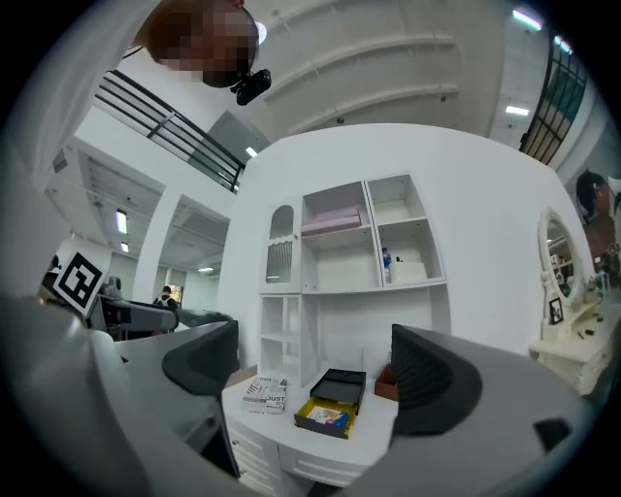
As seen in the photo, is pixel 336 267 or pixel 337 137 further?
pixel 337 137

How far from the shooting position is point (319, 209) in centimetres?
106.0

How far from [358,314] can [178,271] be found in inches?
258.77

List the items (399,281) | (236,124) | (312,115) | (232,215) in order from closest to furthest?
(399,281) → (232,215) → (236,124) → (312,115)

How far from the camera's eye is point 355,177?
1.167 metres

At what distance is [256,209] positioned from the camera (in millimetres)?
1700

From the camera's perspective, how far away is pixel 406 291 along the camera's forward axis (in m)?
0.770

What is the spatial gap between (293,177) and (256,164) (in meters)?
1.114

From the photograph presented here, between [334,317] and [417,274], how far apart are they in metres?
0.576

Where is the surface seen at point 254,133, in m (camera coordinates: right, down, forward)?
(-1.381, -2.855, 2.899)

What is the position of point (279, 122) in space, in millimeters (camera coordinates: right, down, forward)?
(-934, -3812, 3526)

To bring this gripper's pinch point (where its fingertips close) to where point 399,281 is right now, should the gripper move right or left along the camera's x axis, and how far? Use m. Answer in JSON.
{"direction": "right", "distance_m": 0.420}

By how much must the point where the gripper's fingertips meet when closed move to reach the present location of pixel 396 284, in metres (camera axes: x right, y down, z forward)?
(0.388, 0.103, 0.485)

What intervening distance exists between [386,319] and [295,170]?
1.704 m

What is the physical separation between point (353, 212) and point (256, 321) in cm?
121.2

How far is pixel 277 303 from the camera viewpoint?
977 mm

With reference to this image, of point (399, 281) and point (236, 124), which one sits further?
point (236, 124)

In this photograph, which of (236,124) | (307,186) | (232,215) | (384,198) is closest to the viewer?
(384,198)

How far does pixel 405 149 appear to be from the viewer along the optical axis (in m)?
1.023

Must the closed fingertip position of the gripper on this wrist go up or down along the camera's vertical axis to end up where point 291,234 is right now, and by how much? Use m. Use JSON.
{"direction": "up", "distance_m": 0.147}

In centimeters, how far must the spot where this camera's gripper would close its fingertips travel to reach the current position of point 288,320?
104.8

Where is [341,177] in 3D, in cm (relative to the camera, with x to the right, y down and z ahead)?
(27.3, -66.3, 123.8)

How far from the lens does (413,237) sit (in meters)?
0.804

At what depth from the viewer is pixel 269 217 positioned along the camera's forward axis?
101.5 cm

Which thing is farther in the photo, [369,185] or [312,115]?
[312,115]

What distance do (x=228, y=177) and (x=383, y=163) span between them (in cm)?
241.6

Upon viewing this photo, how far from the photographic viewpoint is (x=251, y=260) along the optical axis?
146.4cm
